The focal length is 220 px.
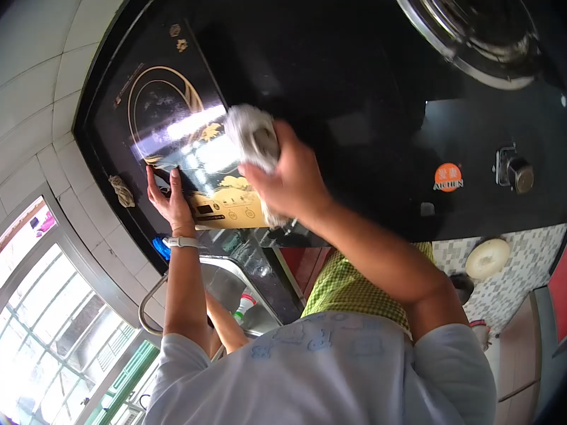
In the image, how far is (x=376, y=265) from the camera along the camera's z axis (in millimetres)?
235

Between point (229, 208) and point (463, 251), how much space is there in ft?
4.577

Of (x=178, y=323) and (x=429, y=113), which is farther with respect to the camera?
(x=429, y=113)

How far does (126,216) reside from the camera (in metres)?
0.692

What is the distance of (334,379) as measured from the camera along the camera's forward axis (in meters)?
0.156

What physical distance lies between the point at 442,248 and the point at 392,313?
1.093 m

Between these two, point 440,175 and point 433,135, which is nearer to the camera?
point 440,175

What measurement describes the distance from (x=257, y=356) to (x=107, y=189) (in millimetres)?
793

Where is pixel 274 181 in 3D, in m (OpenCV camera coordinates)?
(-0.009, -0.033, 0.232)

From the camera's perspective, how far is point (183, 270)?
1.174 feet

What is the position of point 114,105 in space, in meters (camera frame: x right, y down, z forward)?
(-0.357, -0.235, 0.320)

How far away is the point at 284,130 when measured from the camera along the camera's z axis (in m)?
0.233

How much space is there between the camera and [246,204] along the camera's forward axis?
33.6cm

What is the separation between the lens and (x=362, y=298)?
0.369 metres

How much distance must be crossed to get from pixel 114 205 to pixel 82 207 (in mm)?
141

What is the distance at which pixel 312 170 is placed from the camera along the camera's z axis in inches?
9.09

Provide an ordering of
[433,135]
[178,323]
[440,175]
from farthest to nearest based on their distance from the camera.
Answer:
1. [433,135]
2. [178,323]
3. [440,175]

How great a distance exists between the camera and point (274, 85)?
86.0 centimetres

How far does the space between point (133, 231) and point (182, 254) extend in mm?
531

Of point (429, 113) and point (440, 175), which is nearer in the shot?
point (440, 175)

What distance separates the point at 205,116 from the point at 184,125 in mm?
46

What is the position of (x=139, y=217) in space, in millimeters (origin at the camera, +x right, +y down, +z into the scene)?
(-553, 17, 708)

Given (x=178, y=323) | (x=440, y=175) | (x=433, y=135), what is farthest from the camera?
(x=433, y=135)
